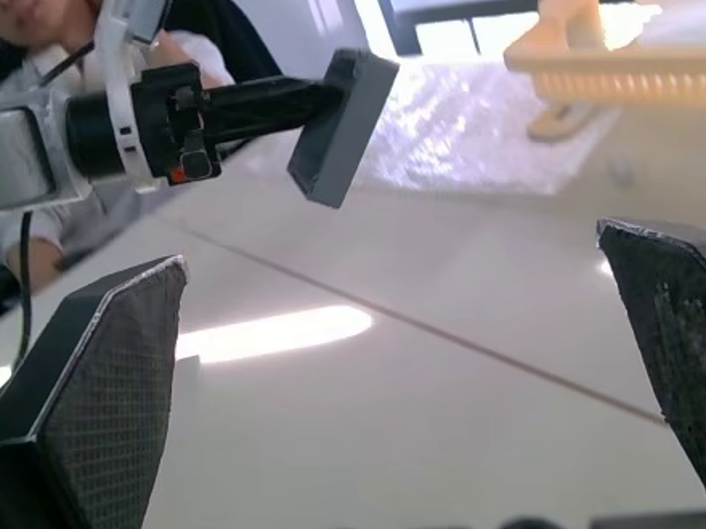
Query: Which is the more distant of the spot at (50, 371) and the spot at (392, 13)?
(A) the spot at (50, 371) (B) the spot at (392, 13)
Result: (B) the spot at (392, 13)
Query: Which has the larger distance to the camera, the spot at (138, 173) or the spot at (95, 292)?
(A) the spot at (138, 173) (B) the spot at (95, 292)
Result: (A) the spot at (138, 173)
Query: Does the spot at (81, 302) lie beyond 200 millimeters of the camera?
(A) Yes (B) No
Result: (B) No
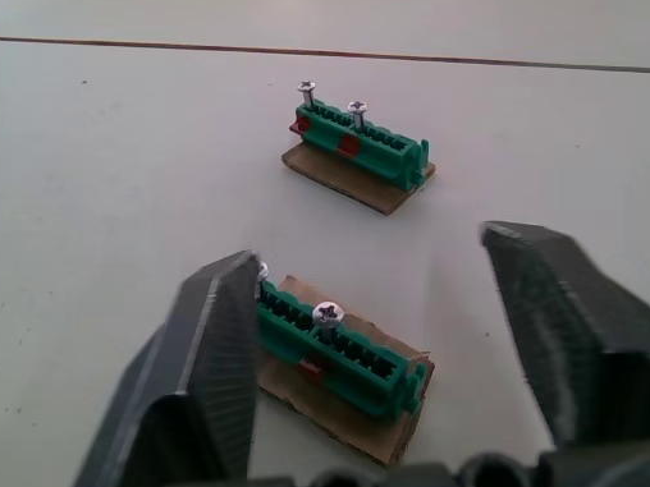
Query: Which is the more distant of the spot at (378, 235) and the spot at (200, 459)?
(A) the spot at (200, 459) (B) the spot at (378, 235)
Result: (B) the spot at (378, 235)
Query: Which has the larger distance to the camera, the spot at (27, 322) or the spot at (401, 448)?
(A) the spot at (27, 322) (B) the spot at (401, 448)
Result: (A) the spot at (27, 322)
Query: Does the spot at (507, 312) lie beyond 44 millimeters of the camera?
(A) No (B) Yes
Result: (B) Yes
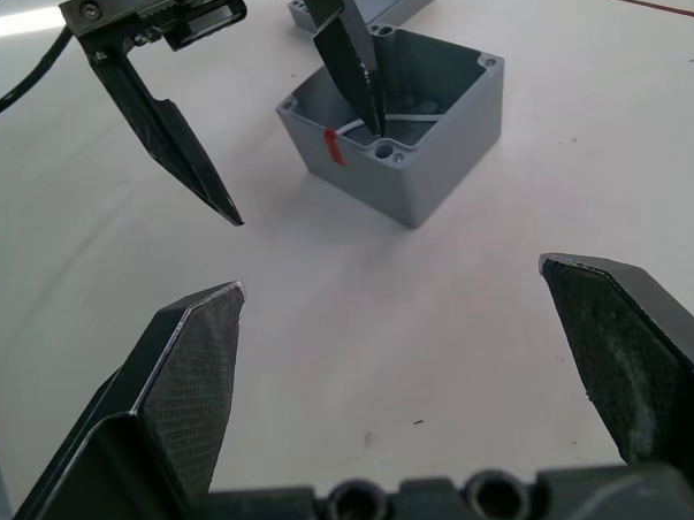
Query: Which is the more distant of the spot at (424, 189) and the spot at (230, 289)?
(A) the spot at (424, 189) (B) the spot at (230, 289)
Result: (A) the spot at (424, 189)
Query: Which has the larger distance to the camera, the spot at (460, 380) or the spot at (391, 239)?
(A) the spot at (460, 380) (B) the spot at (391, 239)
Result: (B) the spot at (391, 239)
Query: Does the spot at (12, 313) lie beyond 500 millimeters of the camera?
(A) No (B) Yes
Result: (A) No
